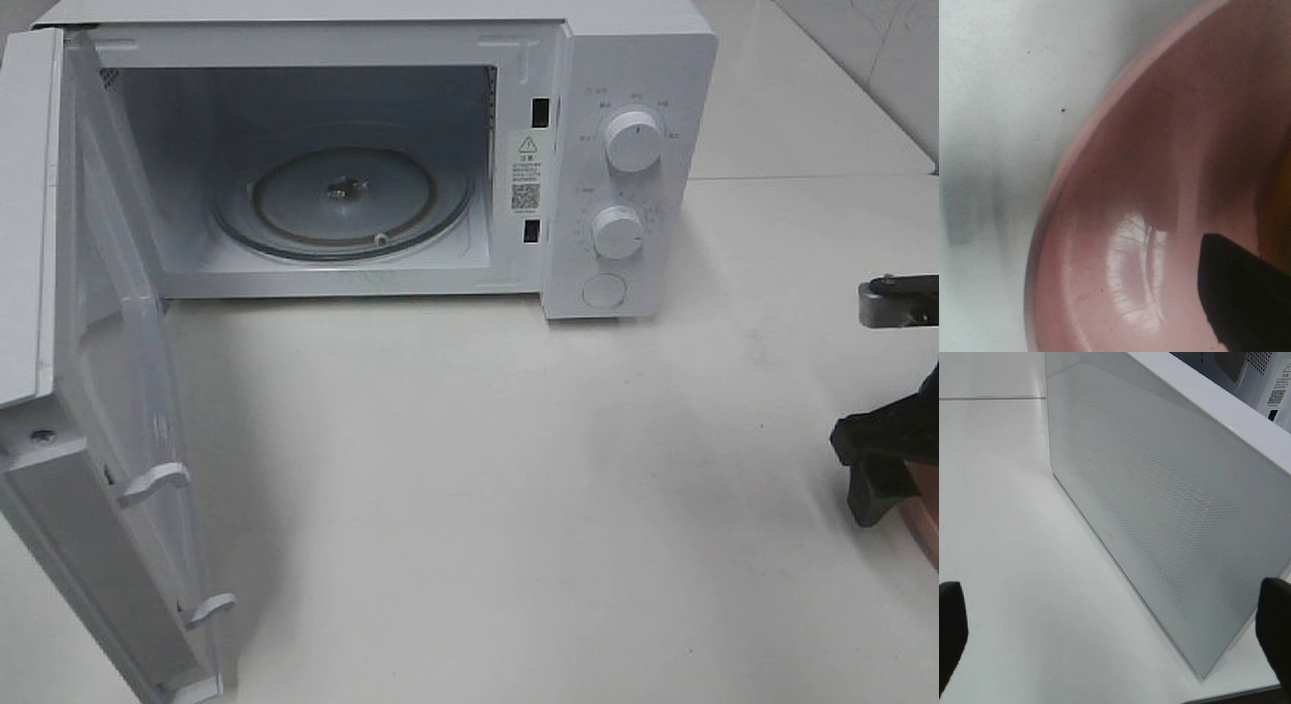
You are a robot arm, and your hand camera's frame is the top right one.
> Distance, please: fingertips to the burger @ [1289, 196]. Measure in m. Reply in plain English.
Distance from the claw tips to the burger @ [1289, 196] is estimated at 0.077 m.
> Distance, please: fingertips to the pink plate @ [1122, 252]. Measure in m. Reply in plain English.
Distance from the claw tips to the pink plate @ [1122, 252] is estimated at 0.028 m.
